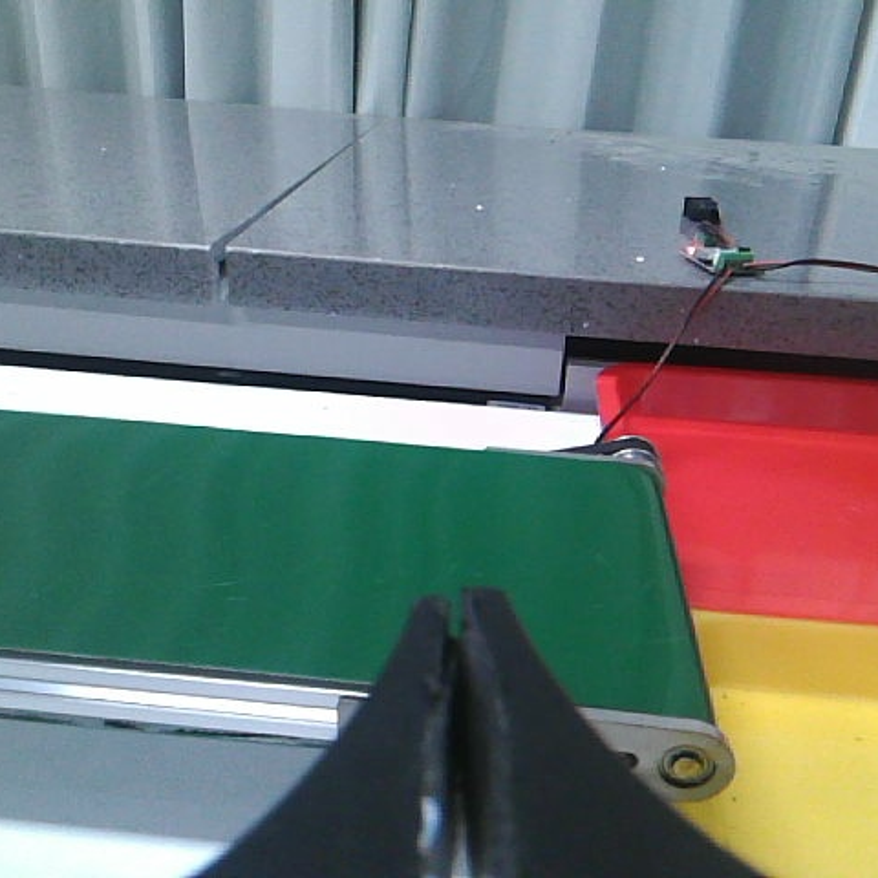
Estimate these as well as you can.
<question>gripper has to go left to reach the red tray at pixel x=829, y=498?</question>
<answer>No</answer>
<question>Distance of the red tray at pixel x=829, y=498 from the lens (cm)? No need to be exact. Just the number.</question>
<answer>51</answer>
